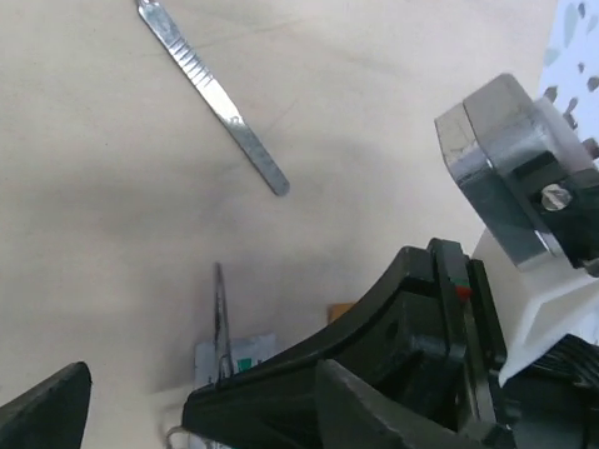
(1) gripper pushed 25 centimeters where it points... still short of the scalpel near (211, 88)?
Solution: no
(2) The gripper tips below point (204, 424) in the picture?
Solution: no
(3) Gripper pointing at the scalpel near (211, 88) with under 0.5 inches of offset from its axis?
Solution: no
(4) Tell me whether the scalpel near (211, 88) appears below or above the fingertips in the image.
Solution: above
